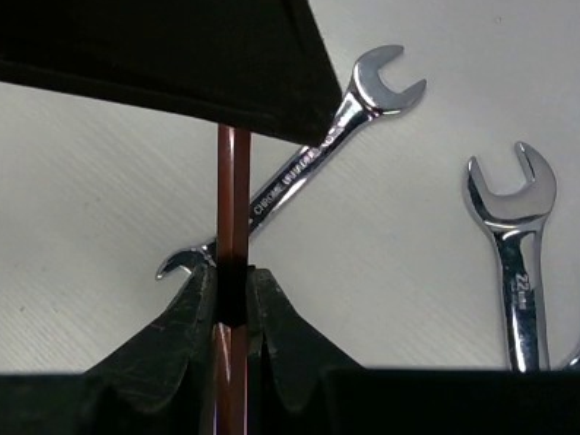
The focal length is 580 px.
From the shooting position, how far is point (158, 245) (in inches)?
12.05

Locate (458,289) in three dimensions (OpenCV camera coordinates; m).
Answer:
(0.083, 0.036, 0.297)

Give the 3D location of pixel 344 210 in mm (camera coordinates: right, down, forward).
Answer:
(27, -3, 304)

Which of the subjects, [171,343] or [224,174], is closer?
[171,343]

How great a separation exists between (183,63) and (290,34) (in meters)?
0.020

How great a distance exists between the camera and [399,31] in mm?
312

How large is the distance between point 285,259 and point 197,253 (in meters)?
0.046

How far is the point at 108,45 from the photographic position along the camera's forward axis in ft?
0.293

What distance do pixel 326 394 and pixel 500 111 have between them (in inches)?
11.52

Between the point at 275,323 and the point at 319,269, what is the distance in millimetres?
200

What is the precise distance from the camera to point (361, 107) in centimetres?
30.7

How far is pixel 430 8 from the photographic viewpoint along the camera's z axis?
312 mm

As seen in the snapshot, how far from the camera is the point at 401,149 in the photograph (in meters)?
0.305

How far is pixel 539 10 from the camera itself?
0.309 m

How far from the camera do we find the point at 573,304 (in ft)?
0.964

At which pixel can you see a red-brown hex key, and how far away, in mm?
[228,187], 140 mm

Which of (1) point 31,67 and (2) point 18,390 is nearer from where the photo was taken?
(2) point 18,390

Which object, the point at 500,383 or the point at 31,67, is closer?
the point at 500,383
